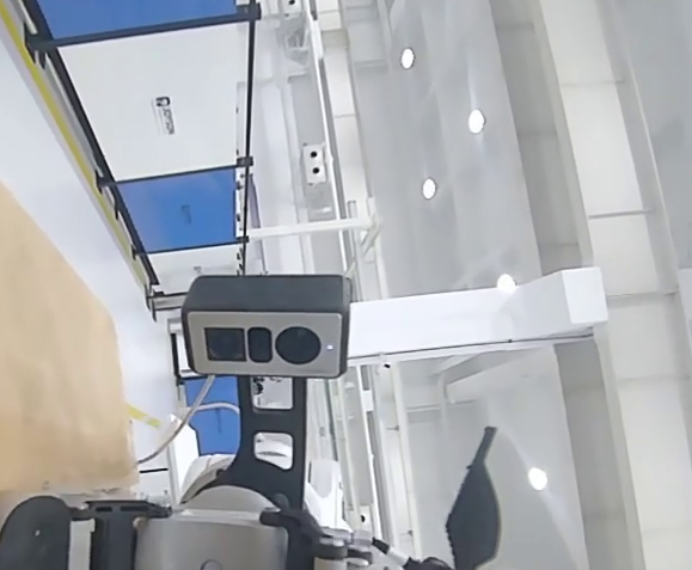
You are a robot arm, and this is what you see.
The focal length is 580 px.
What's the distance from my viewpoint to point x=507, y=8?
=> Around 7.69 meters
Guess how far point x=525, y=338 is from the lens.
=> Around 6.47 meters
How far is point x=240, y=26 from where the picture was taken?
=> Around 2.95 meters
Point x=599, y=203 and point x=522, y=177: which one is nearer to the camera?
=> Point x=599, y=203
what is distance of point x=594, y=516 to the camera
=> Around 6.12 meters
Tell me how far into the scene point x=588, y=365 sits, measured from the camera.
=> Around 6.57 meters
